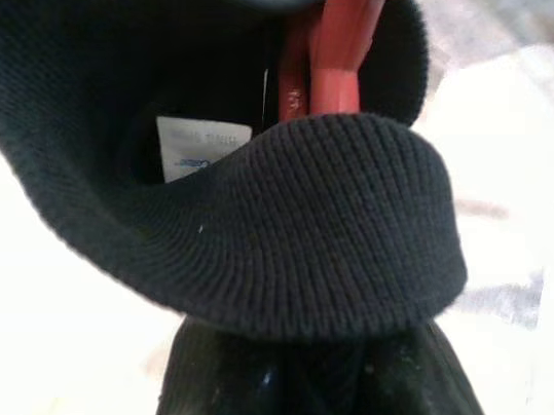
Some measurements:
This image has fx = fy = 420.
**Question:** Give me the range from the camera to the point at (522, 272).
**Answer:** about 83 centimetres

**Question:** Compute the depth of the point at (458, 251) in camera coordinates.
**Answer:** about 6 centimetres

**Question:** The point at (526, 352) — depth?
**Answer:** about 75 centimetres

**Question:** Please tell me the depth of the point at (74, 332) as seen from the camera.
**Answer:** about 69 centimetres

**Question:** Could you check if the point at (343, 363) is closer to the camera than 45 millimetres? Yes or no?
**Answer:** no

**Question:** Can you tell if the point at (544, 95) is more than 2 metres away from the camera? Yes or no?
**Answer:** no

